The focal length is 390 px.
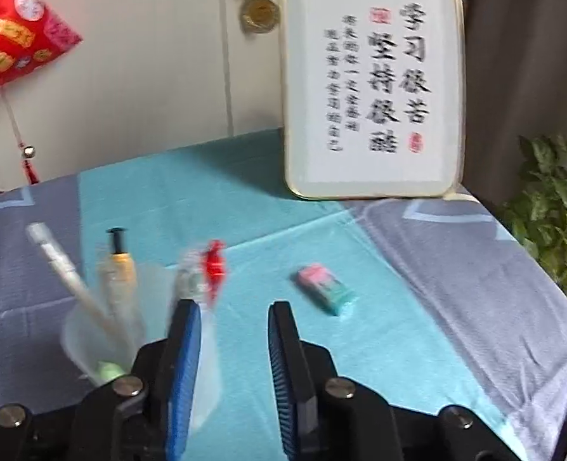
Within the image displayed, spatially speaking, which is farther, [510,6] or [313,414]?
[510,6]

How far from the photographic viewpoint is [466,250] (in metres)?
0.346

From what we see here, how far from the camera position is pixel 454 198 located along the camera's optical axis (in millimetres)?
400

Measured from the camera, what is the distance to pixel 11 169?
0.565 meters

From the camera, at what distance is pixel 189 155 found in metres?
0.442

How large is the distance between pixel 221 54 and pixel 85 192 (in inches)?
13.50

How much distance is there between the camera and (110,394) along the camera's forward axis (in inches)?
2.79

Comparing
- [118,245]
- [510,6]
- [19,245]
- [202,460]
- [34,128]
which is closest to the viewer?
[118,245]

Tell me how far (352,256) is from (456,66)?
229 millimetres

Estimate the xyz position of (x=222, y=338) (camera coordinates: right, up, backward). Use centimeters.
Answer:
(-4.3, -7.9, -27.5)

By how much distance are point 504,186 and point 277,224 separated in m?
0.695

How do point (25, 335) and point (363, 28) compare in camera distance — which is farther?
point (363, 28)

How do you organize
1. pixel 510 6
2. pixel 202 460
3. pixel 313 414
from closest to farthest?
1. pixel 313 414
2. pixel 202 460
3. pixel 510 6

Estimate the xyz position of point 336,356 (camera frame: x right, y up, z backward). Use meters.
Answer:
(0.039, -0.090, -0.268)

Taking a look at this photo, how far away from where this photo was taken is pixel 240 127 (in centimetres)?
70.0

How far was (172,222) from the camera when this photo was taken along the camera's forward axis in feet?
1.178

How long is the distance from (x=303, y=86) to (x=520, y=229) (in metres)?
0.400

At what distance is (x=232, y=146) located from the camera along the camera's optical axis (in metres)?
0.459

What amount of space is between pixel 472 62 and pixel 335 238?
725 mm

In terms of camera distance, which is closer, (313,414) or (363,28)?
(313,414)

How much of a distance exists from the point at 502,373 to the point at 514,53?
71.5cm

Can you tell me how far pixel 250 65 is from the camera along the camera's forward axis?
624mm

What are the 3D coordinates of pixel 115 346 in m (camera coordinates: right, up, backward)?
(-0.085, -0.061, -0.182)
